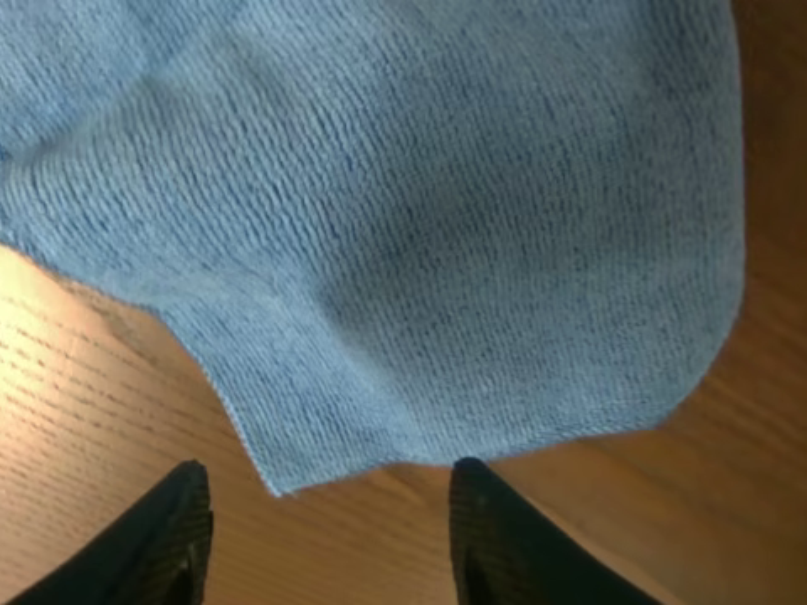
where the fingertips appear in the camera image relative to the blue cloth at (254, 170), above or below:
below
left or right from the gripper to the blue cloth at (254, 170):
left
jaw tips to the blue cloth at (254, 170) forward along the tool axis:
1.9in
